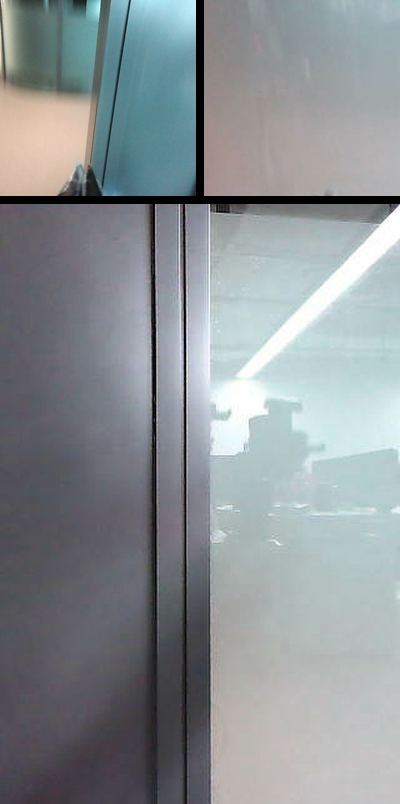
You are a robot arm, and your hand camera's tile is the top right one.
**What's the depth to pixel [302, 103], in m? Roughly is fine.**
0.45 m, roughly.

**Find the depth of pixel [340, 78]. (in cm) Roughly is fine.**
44 cm or so.

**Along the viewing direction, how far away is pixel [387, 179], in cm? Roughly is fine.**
Roughly 48 cm.

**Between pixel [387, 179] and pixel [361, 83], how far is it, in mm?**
About 156 mm apart.

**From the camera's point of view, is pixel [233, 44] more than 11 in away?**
yes

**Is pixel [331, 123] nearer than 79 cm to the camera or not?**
yes

